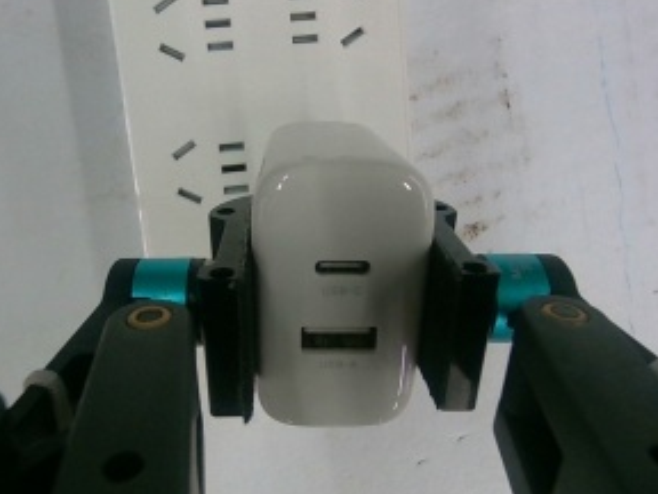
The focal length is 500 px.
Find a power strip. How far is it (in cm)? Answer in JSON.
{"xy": [245, 62], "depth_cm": 14.7}
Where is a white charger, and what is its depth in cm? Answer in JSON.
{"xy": [343, 200], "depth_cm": 8.5}
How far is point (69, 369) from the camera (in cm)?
7.3
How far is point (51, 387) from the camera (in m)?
0.068
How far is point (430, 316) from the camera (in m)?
0.092
